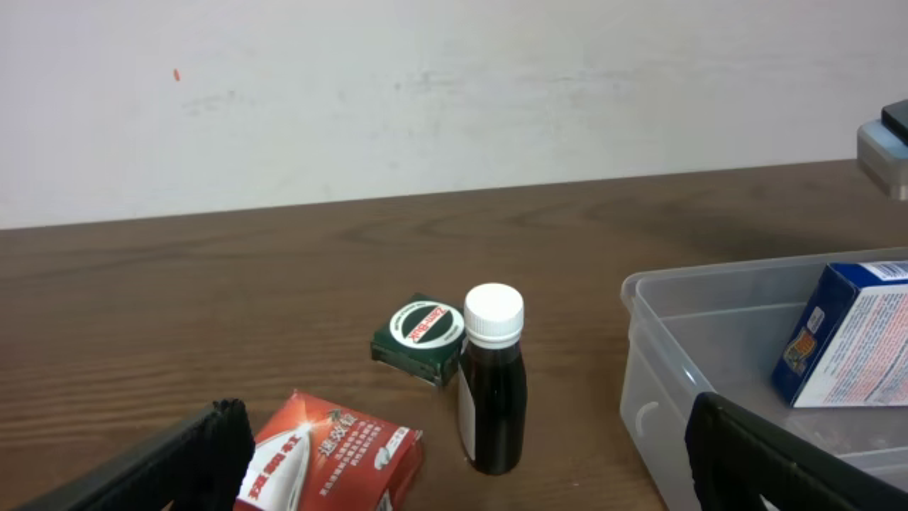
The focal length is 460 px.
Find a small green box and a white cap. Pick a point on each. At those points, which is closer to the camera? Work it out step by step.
Small green box: at (417, 341), depth ≈ 33.5 cm
White cap: at (493, 307), depth ≈ 22.6 cm
Comparison: 22.6 < 33.5
Answer: white cap
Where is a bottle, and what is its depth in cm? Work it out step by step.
Pixel: (493, 374)
Opposite edges: (458, 379), (525, 379)
Apparent span = 525 - 458 = 67 px
Real span ≈ 3.6 cm
Depth = focal length · real span / apparent span = 460 · 3.6 / 67 = 24.7 cm
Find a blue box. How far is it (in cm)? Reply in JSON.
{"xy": [843, 362], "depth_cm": 27.2}
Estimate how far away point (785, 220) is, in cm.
53.2
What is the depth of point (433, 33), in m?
0.512
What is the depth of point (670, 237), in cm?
50.5
